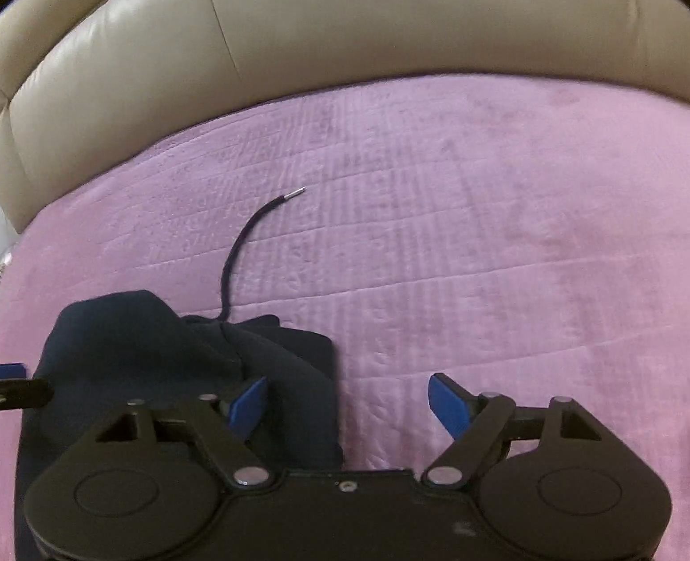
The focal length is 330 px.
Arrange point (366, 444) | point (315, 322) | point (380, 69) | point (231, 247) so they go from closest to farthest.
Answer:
point (366, 444) → point (315, 322) → point (231, 247) → point (380, 69)

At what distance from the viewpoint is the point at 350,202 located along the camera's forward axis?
317mm

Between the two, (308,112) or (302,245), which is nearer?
(302,245)

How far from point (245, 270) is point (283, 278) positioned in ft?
0.150

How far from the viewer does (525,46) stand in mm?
349

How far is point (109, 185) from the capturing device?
565mm

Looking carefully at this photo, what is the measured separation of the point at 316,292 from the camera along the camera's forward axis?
26.6 centimetres

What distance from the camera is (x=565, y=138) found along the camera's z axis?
11.94 inches

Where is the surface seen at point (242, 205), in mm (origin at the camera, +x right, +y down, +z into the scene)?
(-119, -88, 363)

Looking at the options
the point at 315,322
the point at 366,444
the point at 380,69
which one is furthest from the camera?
the point at 380,69

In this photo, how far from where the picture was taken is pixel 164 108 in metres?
0.479

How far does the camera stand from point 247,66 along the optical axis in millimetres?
429

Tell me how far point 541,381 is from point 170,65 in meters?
0.654

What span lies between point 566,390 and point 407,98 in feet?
1.356

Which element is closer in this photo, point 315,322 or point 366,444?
point 366,444

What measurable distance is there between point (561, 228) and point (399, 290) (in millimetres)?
158

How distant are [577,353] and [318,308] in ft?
0.651

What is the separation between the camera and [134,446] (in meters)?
0.055

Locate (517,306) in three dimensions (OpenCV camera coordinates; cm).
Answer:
(12.5, 1.8, 21.5)

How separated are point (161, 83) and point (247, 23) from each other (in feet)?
0.626

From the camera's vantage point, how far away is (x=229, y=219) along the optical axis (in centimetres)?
35.5

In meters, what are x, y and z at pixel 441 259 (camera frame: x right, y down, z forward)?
(0.077, -0.017, 0.254)

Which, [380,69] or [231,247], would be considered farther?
[380,69]
